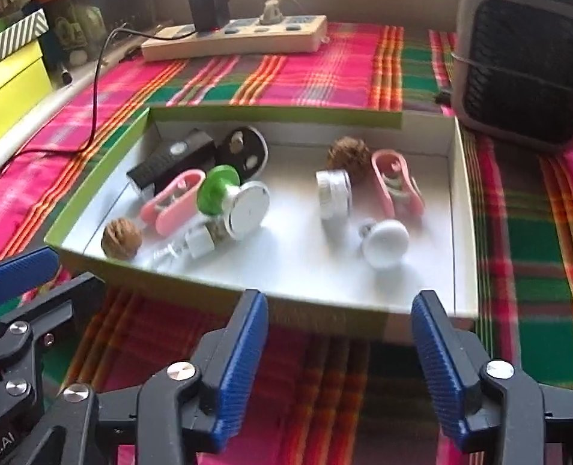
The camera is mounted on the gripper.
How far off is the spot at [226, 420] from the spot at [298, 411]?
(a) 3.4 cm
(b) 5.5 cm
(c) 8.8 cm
(c)

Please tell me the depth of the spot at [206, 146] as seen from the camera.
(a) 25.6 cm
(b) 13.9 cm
(a)

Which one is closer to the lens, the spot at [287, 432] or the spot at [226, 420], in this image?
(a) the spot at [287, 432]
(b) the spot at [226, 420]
(b)

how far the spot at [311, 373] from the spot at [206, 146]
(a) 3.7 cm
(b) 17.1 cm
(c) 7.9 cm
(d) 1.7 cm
(b)

